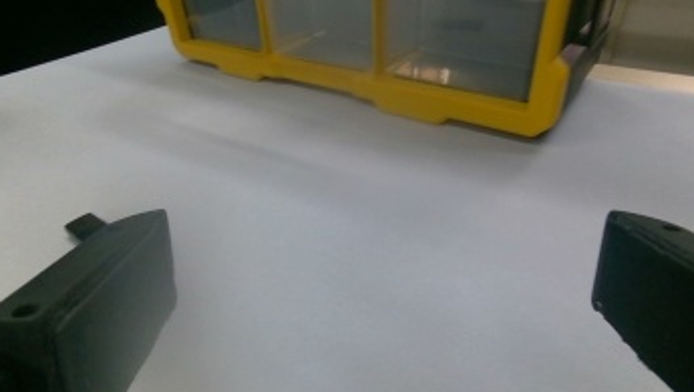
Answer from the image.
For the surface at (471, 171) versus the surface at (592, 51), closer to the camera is the surface at (471, 171).
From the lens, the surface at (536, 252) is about 0.209 meters away.
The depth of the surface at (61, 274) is 0.065 meters.
